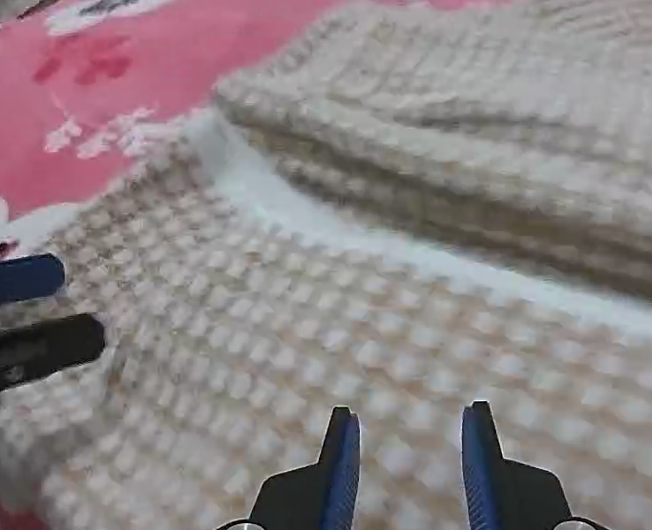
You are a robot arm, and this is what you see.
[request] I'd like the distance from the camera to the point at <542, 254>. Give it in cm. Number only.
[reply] 21
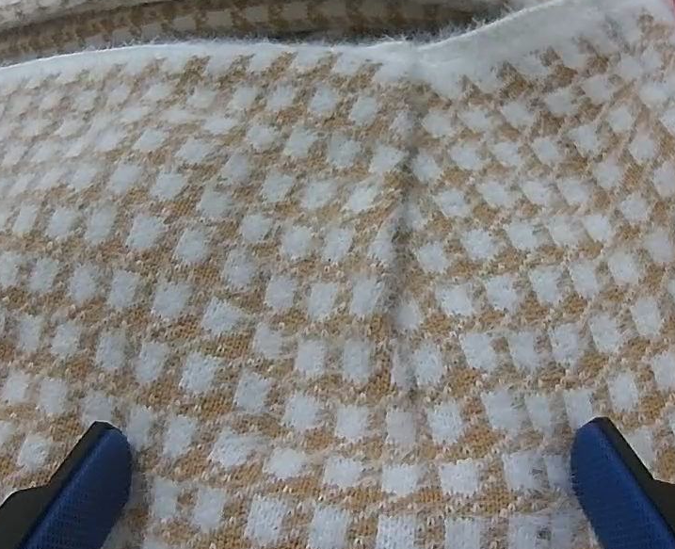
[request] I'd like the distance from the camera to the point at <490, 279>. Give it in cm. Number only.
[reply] 13
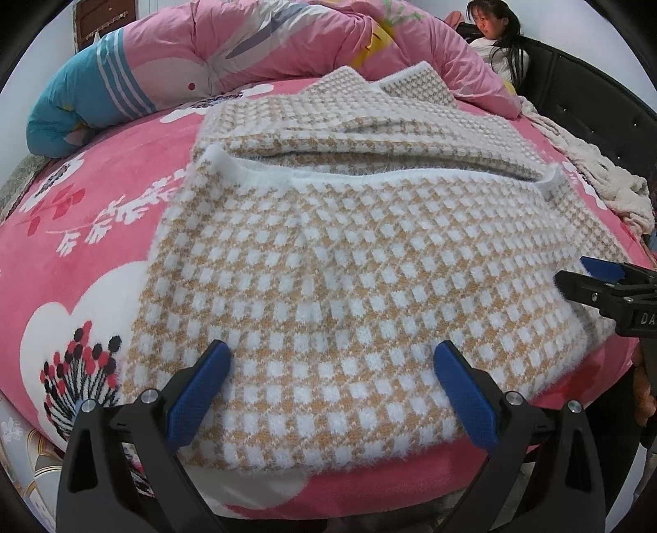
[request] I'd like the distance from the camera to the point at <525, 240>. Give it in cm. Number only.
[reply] 13
